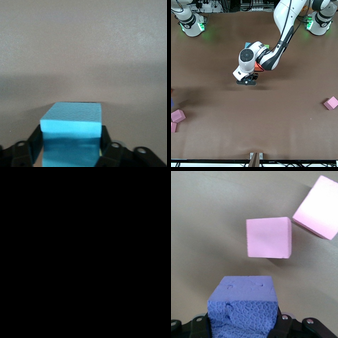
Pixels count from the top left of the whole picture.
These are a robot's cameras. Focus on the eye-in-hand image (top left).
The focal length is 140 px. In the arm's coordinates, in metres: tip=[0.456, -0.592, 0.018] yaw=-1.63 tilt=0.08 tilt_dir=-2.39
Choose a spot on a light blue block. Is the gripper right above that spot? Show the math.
Light blue block: pixel (72, 118)
Going straight down, the gripper lands at: (71, 135)
Gap right in the image: about 0.002 m
Gap up in the image: about 0.033 m
Image right, in the arm's axes = (cos(yaw), sin(yaw)) = (cos(-1.63), sin(-1.63)) = (-0.059, -0.998)
Image up, in the arm's axes = (-sin(yaw), cos(yaw)) = (0.998, -0.059)
Move = gap right * image right + gap up * image up = 0.002 * (-0.059, -0.998) + 0.033 * (0.998, -0.059) = (0.033, -0.004) m
Goal = tip + move = (0.456, -0.592) + (0.033, -0.004) = (0.489, -0.596) m
Distance to move = sqrt(0.033^2 + (-0.004)^2) = 0.033 m
Lined up (within 0.02 m)? 0.033 >= 0.02, so no
